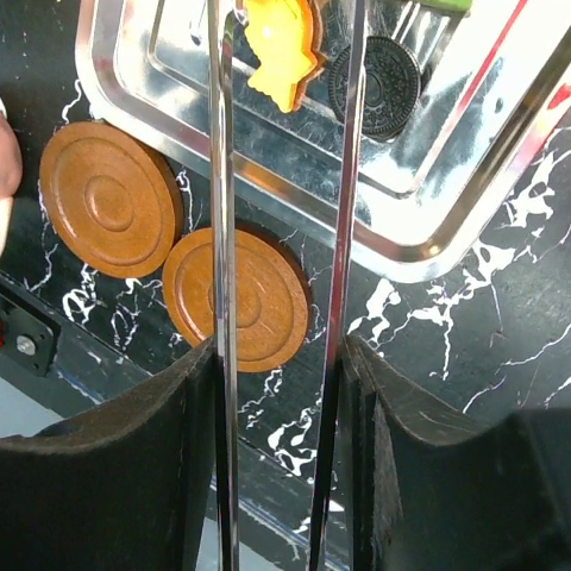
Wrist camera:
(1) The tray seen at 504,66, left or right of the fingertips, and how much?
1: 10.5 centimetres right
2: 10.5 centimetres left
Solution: 1
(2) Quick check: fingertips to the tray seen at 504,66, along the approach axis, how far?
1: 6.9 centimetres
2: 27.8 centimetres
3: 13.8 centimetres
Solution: 3
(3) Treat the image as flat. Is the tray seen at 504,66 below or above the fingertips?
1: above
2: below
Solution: 1
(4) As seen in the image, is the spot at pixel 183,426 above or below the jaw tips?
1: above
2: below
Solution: 2
